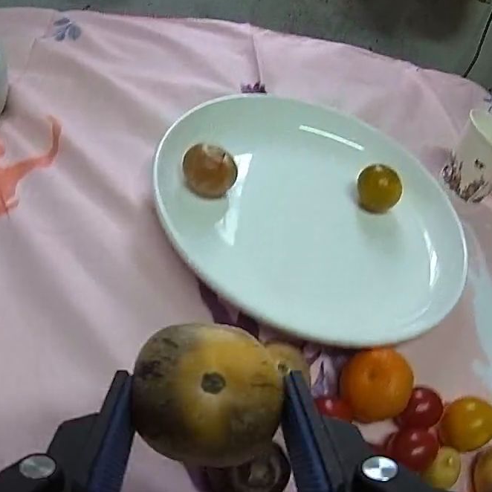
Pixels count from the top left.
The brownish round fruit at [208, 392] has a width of 36 millimetres.
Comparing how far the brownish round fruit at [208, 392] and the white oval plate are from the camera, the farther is the white oval plate.
